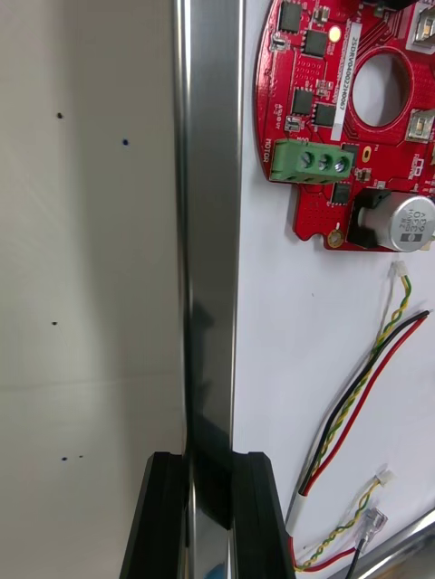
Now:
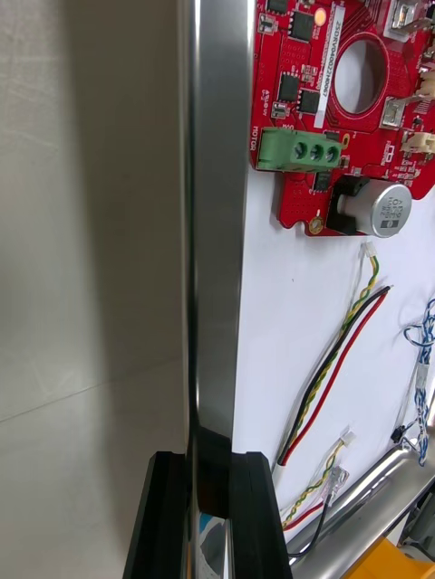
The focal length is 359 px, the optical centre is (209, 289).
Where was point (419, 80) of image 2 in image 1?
out of view
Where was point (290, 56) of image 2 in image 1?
moved
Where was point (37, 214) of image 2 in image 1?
out of view
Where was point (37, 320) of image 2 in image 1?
out of view
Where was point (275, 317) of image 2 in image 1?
out of view
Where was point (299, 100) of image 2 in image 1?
moved
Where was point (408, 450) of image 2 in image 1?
out of view
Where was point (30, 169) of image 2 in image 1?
out of view
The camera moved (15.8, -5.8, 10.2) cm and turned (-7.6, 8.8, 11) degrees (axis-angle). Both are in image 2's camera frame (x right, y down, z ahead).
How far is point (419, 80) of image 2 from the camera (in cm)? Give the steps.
Match in image 1: out of view, so can't triangulate
Estimated depth ≈ 13.9 cm
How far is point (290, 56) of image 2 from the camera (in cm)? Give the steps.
Match in image 1: it moved, so can't triangulate
Estimated depth ≈ 11.0 cm
